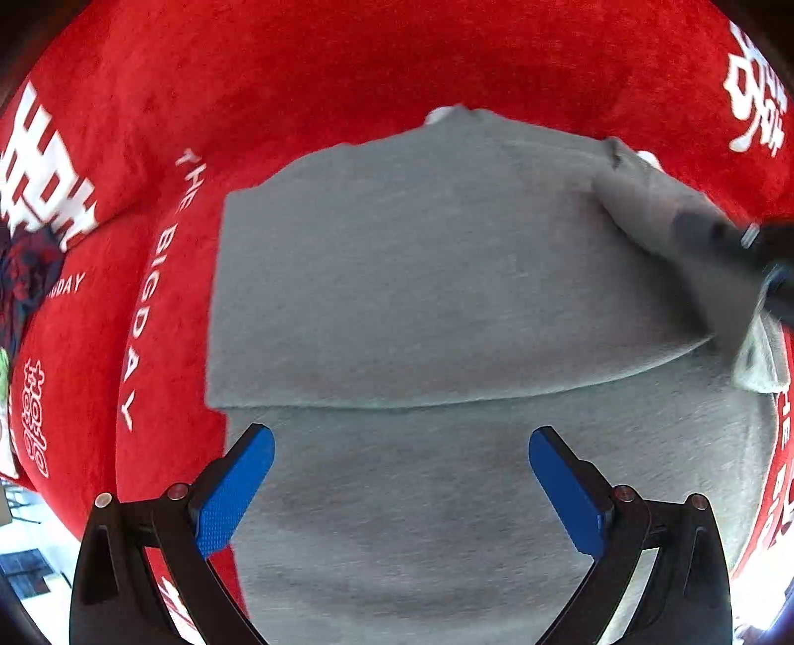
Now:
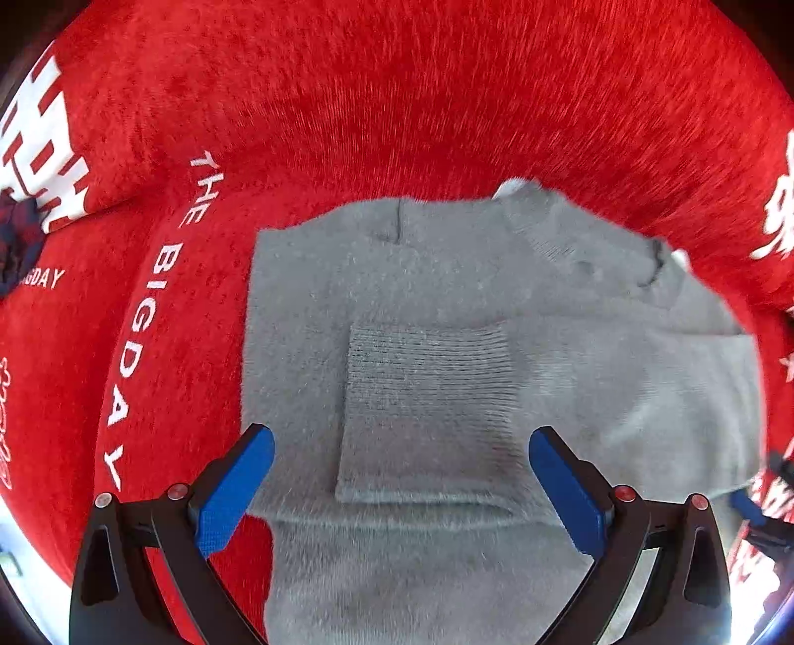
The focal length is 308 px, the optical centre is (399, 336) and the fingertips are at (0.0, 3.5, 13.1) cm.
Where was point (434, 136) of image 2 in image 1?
[365, 89]
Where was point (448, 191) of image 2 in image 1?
[381, 131]
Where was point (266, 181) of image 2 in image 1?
[238, 162]
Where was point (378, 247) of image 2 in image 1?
[325, 195]
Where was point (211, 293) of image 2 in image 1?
[197, 266]
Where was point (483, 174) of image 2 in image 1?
[410, 110]
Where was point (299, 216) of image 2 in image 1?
[264, 181]
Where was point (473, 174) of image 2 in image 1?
[401, 112]
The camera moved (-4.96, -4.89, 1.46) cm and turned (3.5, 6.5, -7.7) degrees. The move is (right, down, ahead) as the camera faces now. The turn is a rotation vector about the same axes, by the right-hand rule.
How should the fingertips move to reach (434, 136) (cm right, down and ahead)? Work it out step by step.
In image 1: (365, 89)
Lens distortion: too large to triangulate
Estimated depth ≈ 16.8 cm
Right of the camera ≈ 2.3 cm
Down from the camera ≈ -12.9 cm
Offset = (right, down, depth) - fingertips = (2.3, -12.9, 16.8) - (0.0, 3.5, 13.1) = (2.3, -16.4, 3.7) cm
Between the fingers? no
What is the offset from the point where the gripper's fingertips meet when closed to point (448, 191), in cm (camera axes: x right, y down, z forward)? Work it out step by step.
In image 1: (381, 131)
Lens distortion: large, but it has little effect on this depth
Corrected for the turn = (381, 131) rotated by (-3.5, -6.5, 7.7) degrees = (373, 153)
Parallax in x = 373 - 448 = -75 px
Pixels from centre = 373 - 399 = -26 px
Depth = (focal length * move right - pixels from centre * move ahead) / parallax = (308 * (-4.96) - (-26) * 1.46) / (-75) = (-1527.68 - (-37.96)) / (-75) = -1489.72 / (-75) = 19.9 cm
Right of the camera ≈ 3.5 cm
Down from the camera ≈ -10.3 cm
Offset = (right, down, depth) - fingertips = (3.5, -10.3, 19.9) - (0.0, 3.5, 13.1) = (3.5, -13.8, 6.8) cm
Between the fingers? no
